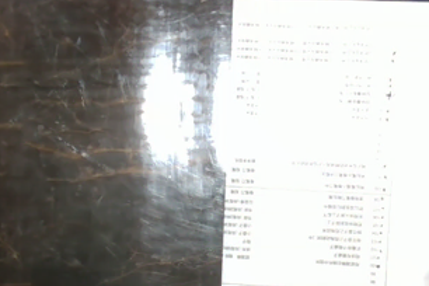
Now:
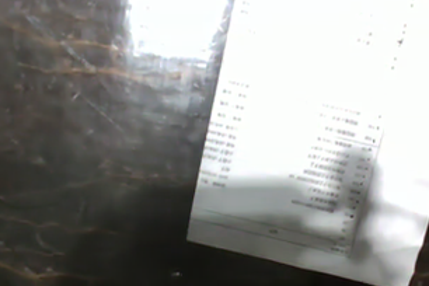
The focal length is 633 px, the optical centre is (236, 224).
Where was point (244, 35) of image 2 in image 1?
[243, 117]
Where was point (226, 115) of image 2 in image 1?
[239, 191]
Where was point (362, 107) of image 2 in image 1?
[367, 161]
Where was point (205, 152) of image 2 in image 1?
[225, 228]
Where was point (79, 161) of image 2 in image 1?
[110, 258]
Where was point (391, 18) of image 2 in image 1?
[377, 76]
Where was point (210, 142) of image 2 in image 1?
[229, 218]
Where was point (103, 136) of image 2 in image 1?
[129, 231]
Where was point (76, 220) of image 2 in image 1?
out of view
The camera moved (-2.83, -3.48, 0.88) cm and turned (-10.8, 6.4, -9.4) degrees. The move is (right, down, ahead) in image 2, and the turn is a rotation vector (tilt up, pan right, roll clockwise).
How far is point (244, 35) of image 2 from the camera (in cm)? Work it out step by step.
In image 1: (243, 117)
Lens distortion: small
Corrected for the turn = (243, 117) rotated by (10.8, -6.4, 9.4) degrees = (199, -15)
Shift in y = -15 - 35 = -50 px
Pixels from centre = -15 - 224 = -239 px
Depth = (focal length · move down - pixels from centre · move ahead) / shift = (633 · (-3.48) - (-239) · 0.88) / (-50) = (-2202.84 - (-210.32)) / (-50) = -1992.52 / (-50) = 39.9 cm
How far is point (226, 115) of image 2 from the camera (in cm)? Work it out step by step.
In image 1: (239, 191)
Lens distortion: small
Corrected for the turn = (239, 191) rotated by (10.8, -6.4, 9.4) degrees = (183, 64)
Shift in y = 64 - 115 = -51 px
Pixels from centre = 64 - 224 = -160 px
Depth = (focal length · move down - pixels from centre · move ahead) / shift = (633 · (-3.48) - (-160) · 0.88) / (-51) = (-2202.84 - (-140.8)) / (-51) = -2062.04 / (-51) = 40.4 cm
